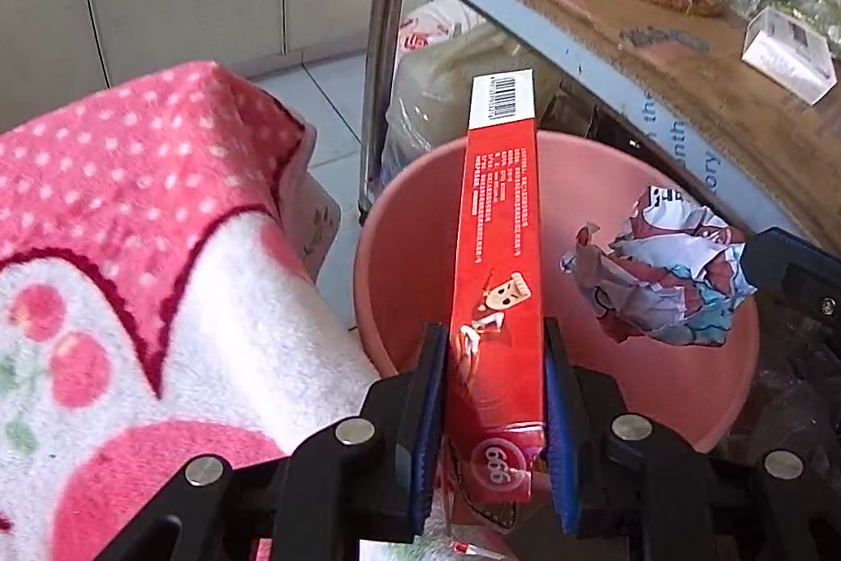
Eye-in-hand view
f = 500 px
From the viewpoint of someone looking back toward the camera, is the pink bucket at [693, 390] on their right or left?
Left
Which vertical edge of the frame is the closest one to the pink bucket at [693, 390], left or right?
Right
